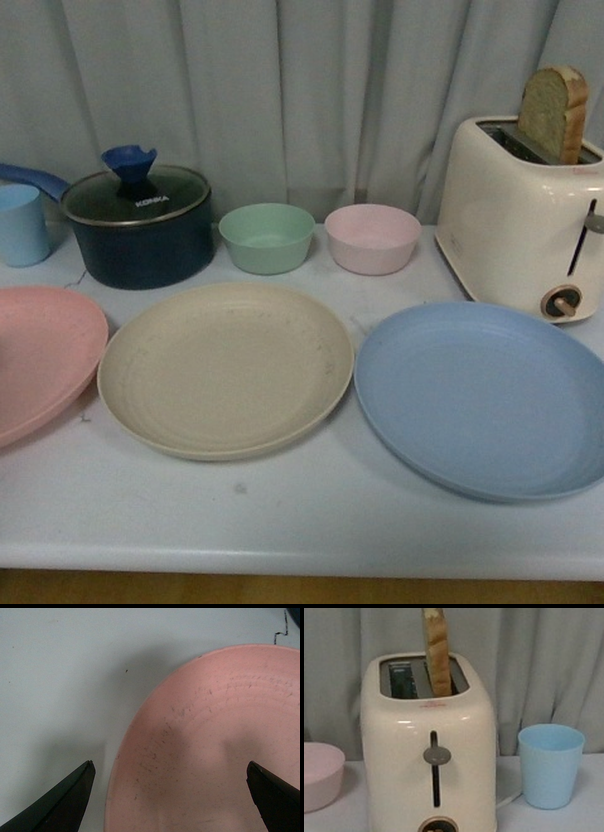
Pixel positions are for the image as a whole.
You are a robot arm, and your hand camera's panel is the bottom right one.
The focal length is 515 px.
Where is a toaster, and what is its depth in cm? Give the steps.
Pixel: (428, 778)
Opposite edges: (363, 756), (495, 752)
Size in pixels = sqrt((495 - 363)^2 + (756 - 752)^2) = 132 px
True size: about 12.7 cm
Distance from the camera = focal length * true size / size in pixels = 515 * 12.7 / 132 = 49.5 cm
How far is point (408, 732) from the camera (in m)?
0.46
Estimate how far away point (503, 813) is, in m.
0.61
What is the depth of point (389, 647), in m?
0.63
